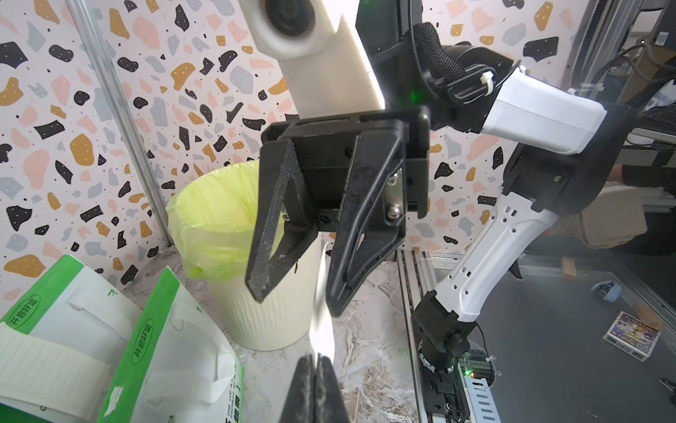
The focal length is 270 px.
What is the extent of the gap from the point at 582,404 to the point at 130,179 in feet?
3.569

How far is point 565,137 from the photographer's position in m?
0.328

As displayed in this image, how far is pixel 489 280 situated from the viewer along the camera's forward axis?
435mm

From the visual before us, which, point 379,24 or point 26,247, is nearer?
point 379,24

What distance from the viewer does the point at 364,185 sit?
125 millimetres

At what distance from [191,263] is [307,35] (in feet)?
1.272

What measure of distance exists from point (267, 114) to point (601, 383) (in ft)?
2.767

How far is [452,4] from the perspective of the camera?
1.769ft

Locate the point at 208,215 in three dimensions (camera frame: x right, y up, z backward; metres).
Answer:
(-0.272, -0.009, -0.541)

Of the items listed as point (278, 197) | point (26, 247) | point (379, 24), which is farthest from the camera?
point (26, 247)

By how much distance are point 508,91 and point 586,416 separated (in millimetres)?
541

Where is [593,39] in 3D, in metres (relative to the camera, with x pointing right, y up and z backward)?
(0.452, 0.286, -0.525)

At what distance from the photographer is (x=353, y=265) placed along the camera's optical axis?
0.441 feet

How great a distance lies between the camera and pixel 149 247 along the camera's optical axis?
772mm

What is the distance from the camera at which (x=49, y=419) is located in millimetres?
276

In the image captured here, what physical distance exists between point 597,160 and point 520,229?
0.361 ft

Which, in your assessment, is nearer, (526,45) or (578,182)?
(578,182)

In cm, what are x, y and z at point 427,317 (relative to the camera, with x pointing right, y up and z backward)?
(15.4, -17.5, -48.1)

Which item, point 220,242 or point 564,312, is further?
point 564,312

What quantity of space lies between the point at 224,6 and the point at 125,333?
618 mm

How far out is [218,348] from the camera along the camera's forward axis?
0.385m

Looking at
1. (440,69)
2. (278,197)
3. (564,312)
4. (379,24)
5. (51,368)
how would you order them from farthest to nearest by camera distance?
(564,312) → (51,368) → (440,69) → (379,24) → (278,197)

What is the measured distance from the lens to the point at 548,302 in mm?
669
